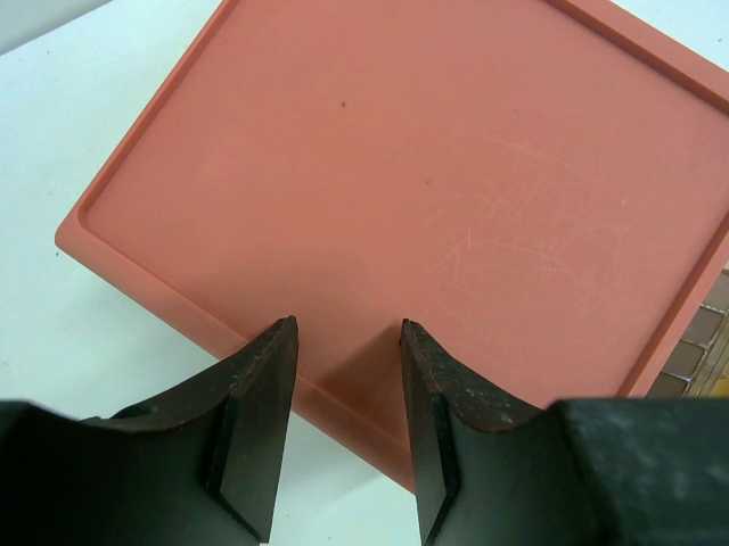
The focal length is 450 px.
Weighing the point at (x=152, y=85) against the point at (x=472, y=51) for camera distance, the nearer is the point at (x=472, y=51).
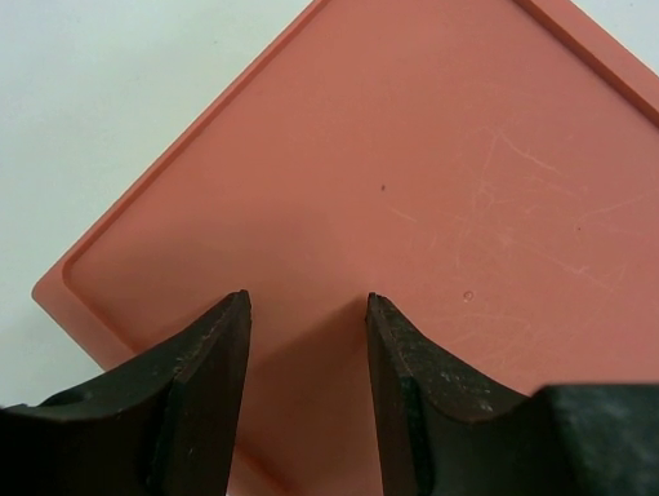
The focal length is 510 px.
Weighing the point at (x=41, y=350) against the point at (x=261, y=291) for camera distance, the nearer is the point at (x=261, y=291).
